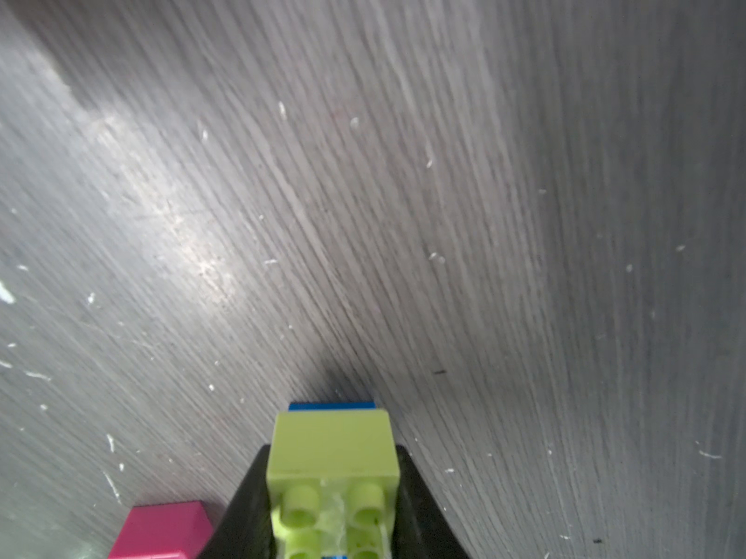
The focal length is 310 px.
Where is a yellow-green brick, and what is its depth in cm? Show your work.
Position in the image: (334, 474)
Edges: (267, 484), (398, 484)
Size in the image = 398 − 267 = 131 px
Actual size ≈ 3.1 cm
Distance = focal length × actual size / size in the image = 310 × 3.1 / 131 = 7.3 cm
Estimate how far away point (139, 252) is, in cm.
8.8
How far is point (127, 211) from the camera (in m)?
0.08
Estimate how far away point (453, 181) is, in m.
0.08
